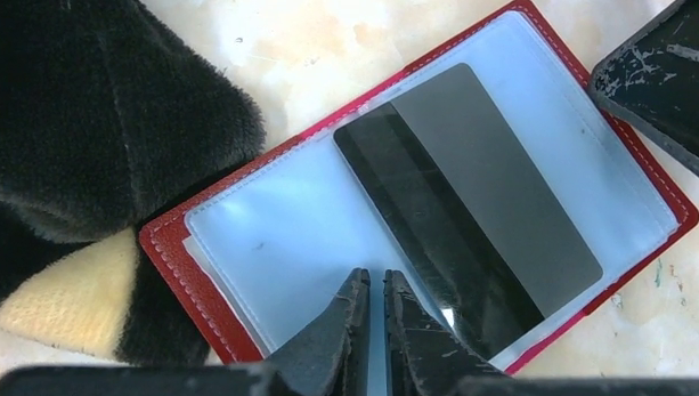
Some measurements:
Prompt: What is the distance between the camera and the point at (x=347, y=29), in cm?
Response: Around 17.9 centimetres.

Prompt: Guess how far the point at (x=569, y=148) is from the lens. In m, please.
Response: 0.163 metres from the camera.

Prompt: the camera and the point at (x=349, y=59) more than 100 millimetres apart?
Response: Yes

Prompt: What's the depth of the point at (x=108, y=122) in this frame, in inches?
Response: I'd estimate 5.1 inches.

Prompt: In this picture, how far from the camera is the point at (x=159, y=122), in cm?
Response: 13.6 centimetres.

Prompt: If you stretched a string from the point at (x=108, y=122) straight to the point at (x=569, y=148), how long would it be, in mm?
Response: ~140 millimetres

